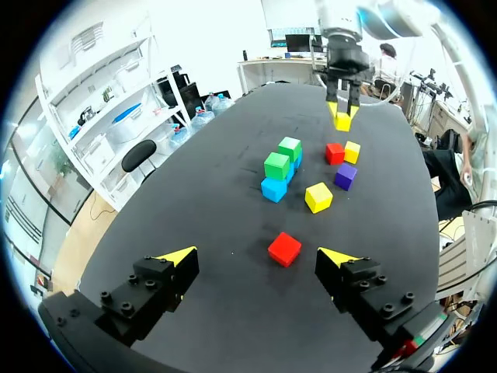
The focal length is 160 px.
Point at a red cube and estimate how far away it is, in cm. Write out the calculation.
Location: (285, 249)
Endpoints: (272, 241), (296, 257)
Span in pixels = sqrt((296 - 272)^2 + (257 - 241)^2) = 29 px
True span ≈ 3.4 cm
Distance = focal length * true span / span in pixels = 160 * 3.4 / 29 = 18.8 cm
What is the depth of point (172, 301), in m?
0.063
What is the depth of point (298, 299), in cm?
16.5
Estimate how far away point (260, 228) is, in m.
0.240
